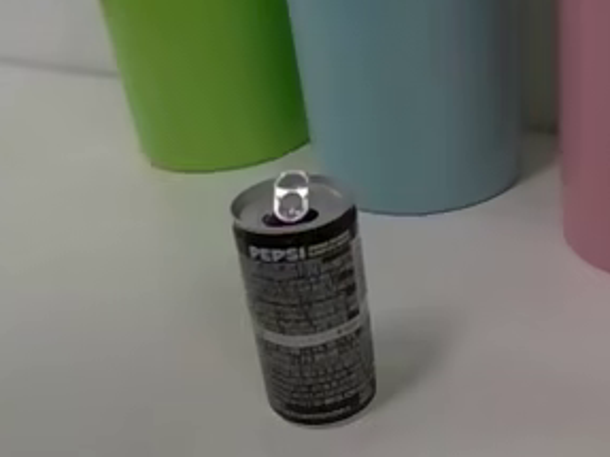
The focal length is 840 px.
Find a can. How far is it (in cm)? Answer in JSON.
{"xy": [300, 258], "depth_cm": 33.2}
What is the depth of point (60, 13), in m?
0.89
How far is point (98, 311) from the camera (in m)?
0.49
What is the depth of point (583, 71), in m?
0.43
